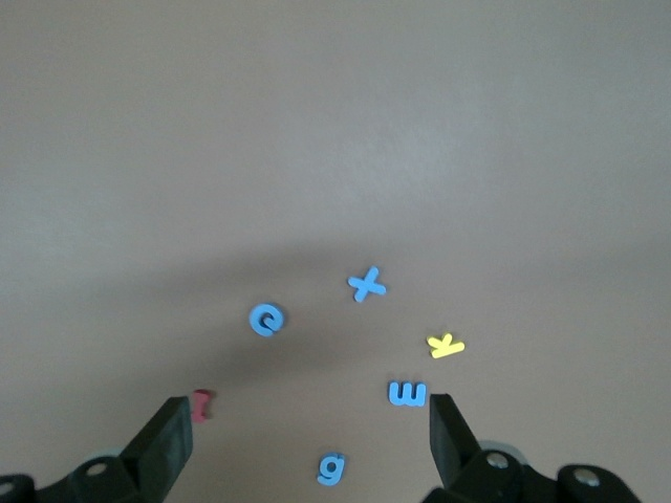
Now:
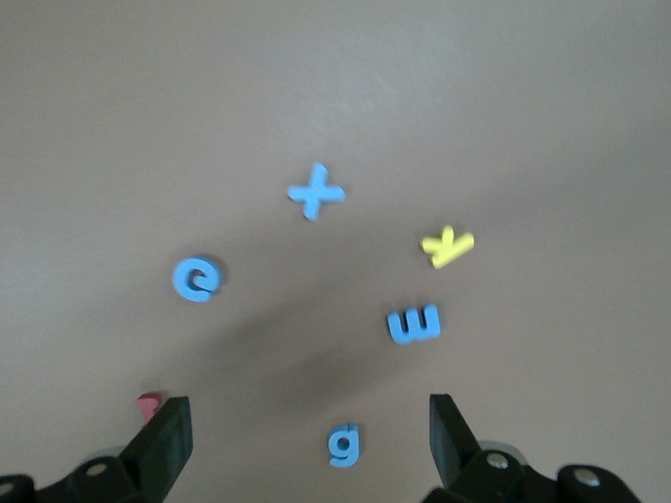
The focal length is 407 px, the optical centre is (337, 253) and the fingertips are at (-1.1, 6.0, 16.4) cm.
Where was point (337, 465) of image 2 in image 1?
[322, 482]
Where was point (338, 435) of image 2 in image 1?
[329, 459]
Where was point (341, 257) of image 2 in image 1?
[370, 332]
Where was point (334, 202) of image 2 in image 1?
[377, 295]
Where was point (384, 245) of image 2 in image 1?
[401, 333]
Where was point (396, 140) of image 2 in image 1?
[430, 265]
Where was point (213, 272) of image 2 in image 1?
[279, 318]
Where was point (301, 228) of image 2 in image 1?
[349, 306]
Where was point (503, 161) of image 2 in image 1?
[497, 298]
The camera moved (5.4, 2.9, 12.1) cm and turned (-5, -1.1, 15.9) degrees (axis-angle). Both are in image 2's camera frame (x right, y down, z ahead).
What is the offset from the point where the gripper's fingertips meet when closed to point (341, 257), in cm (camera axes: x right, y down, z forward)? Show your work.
Match in image 1: (370, 332)
Lens distortion: small
Without the rotation = (370, 332) rotated by (5, 1.1, -15.9) degrees = (393, 283)
Shift in x = 393 - 341 = 52 px
Pixels from centre = 393 - 337 = 56 px
Depth = (focal length · move right - pixels from centre · move ahead) / shift = (407 · 5.4 - 56 · 12.1) / 52 = (2197.8 - 677.6) / 52 = 1520.2 / 52 = 29.2 cm
Right of the camera = (x - centre x) · depth / focal length = (341 - 337) · 29.2 / 407 = 0.3 cm
Down from the camera = (y - centre y) · depth / focal length = (257 - 253) · 29.2 / 407 = 0.3 cm
Offset = (right, down, depth) - fingertips = (0.3, 0.3, 29.2) - (-1.1, 6.0, 16.4) = (1.4, -5.7, 12.8) cm
Between the fingers? no
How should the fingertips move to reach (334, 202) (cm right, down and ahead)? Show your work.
Match in image 1: (377, 295)
Lens distortion: small
Without the rotation = (377, 295) rotated by (5, 1.1, -15.9) degrees = (390, 246)
Shift in x = 390 - 334 = 56 px
Pixels from centre = 390 - 337 = 53 px
Depth = (focal length · move right - pixels from centre · move ahead) / shift = (407 · 5.4 - 53 · 12.1) / 56 = (2197.8 - 641.3) / 56 = 1556.5 / 56 = 27.8 cm
Right of the camera = (x - centre x) · depth / focal length = (334 - 337) · 27.8 / 407 = -0.2 cm
Down from the camera = (y - centre y) · depth / focal length = (202 - 253) · 27.8 / 407 = -3.5 cm
Offset = (right, down, depth) - fingertips = (-0.2, -3.5, 27.8) - (-1.1, 6.0, 16.4) = (0.9, -9.5, 11.4) cm
Between the fingers? no
